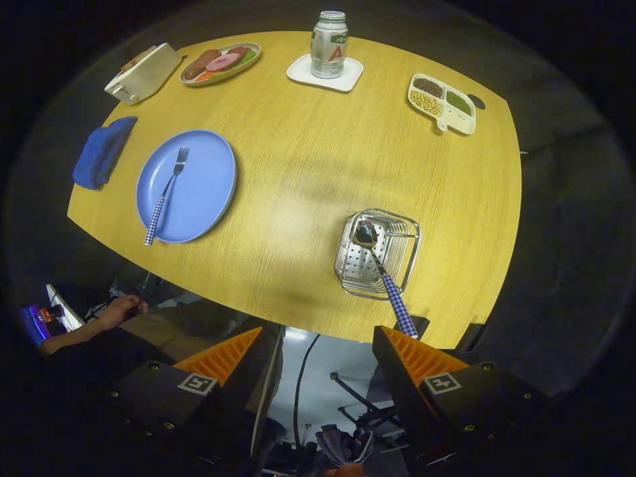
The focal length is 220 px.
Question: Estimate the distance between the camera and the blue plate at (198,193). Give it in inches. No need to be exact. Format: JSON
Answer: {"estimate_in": 12}

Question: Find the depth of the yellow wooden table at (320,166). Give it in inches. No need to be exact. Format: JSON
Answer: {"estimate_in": 12}

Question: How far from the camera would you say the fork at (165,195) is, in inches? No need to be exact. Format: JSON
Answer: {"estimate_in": 11}

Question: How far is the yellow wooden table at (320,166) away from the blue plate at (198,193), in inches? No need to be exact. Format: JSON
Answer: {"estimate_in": 8}

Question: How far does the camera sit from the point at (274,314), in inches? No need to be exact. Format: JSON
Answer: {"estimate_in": 12}

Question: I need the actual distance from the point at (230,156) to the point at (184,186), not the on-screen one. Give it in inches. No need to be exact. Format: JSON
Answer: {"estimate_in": 4}

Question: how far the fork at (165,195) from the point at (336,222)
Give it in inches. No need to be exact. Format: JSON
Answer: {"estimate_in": 11}

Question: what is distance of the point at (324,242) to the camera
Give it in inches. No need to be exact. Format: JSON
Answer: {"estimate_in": 12}

